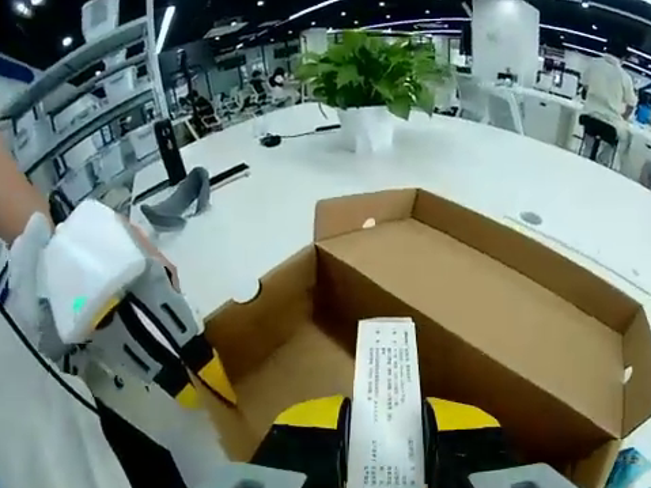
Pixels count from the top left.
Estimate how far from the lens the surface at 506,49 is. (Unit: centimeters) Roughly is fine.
344 cm

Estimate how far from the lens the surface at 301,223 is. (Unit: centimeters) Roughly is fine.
48 cm

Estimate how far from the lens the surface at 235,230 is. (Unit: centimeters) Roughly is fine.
50 cm

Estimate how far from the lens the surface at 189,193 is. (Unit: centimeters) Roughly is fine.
62 cm

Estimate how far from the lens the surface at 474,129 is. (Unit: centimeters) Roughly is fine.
84 cm

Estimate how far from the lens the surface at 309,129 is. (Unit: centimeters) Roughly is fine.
103 cm

